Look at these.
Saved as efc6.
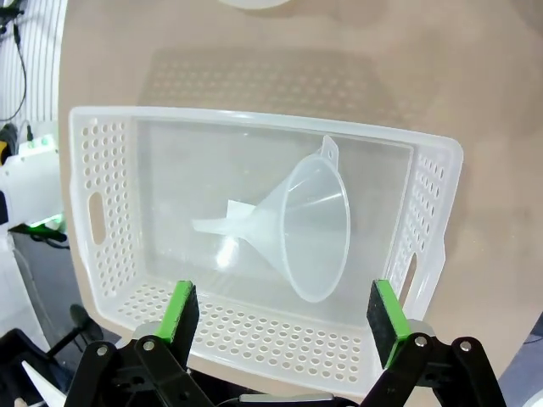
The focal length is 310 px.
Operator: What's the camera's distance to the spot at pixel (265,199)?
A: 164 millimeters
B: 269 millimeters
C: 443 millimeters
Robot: B: 269 millimeters
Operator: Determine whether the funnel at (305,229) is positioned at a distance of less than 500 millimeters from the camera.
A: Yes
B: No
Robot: A: Yes
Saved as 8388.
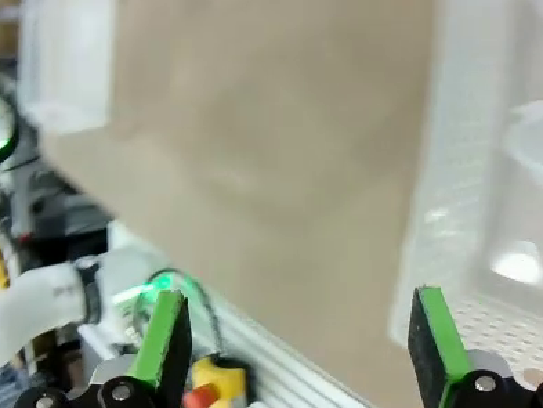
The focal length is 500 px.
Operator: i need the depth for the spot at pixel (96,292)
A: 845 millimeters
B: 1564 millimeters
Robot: A: 845 millimeters
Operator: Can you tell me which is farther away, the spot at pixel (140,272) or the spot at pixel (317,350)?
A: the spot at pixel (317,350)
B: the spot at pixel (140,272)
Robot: B: the spot at pixel (140,272)
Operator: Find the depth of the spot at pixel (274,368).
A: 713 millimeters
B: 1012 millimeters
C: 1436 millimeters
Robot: A: 713 millimeters
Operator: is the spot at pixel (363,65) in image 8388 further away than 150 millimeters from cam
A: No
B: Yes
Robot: B: Yes
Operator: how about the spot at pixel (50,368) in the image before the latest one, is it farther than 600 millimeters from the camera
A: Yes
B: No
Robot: A: Yes
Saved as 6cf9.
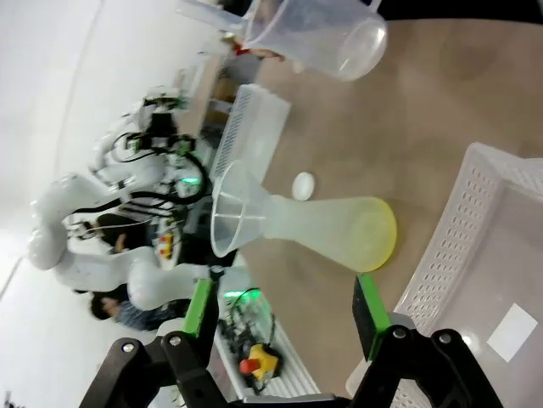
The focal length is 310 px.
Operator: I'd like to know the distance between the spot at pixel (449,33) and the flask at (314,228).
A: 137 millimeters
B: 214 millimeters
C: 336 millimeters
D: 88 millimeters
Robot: C: 336 millimeters
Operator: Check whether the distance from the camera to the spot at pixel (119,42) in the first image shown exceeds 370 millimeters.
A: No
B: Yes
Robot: A: No
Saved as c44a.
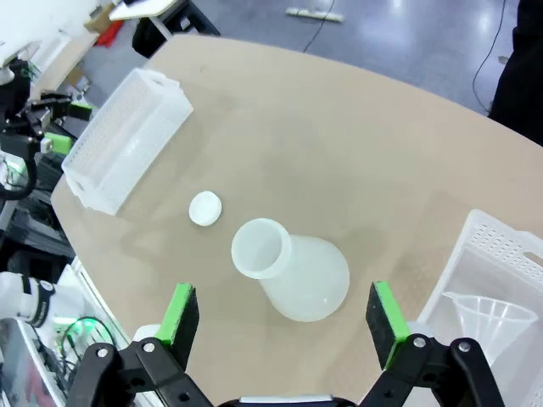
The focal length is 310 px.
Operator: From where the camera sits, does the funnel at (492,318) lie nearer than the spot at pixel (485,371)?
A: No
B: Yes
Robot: A: No
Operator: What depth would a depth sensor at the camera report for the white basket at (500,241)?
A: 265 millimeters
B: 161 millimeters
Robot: A: 265 millimeters
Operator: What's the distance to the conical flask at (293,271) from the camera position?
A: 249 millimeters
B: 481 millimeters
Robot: A: 249 millimeters
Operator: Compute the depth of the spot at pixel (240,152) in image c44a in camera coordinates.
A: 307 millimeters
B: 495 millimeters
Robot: B: 495 millimeters
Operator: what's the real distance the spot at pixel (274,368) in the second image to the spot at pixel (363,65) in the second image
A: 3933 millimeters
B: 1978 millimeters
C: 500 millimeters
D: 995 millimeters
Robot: C: 500 millimeters
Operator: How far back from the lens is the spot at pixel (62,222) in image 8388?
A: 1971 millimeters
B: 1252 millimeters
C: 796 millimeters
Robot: A: 1971 millimeters
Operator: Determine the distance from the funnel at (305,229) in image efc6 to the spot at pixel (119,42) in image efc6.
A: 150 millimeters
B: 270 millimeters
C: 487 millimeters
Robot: B: 270 millimeters
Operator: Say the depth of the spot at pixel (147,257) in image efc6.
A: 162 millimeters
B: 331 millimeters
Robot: B: 331 millimeters
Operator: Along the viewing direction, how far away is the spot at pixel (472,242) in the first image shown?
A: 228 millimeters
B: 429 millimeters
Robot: A: 228 millimeters
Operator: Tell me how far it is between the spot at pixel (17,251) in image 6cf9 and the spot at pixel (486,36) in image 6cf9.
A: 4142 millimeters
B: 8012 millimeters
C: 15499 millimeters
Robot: A: 4142 millimeters
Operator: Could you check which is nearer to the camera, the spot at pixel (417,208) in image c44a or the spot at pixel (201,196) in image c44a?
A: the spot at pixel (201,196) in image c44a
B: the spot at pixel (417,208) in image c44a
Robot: B: the spot at pixel (417,208) in image c44a
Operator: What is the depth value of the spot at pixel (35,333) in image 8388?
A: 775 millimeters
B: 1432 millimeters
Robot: A: 775 millimeters
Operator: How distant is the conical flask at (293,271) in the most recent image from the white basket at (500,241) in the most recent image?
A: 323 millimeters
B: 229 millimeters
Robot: B: 229 millimeters
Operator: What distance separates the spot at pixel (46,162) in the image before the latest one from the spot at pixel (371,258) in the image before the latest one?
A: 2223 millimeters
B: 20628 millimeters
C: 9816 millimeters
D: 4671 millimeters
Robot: D: 4671 millimeters
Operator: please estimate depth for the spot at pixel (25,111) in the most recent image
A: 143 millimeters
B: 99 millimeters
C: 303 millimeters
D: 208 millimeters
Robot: C: 303 millimeters
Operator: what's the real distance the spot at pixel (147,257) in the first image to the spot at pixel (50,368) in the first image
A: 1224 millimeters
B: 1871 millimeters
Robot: B: 1871 millimeters
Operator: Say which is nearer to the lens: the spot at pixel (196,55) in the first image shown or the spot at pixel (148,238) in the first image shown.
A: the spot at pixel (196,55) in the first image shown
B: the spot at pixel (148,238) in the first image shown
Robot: A: the spot at pixel (196,55) in the first image shown
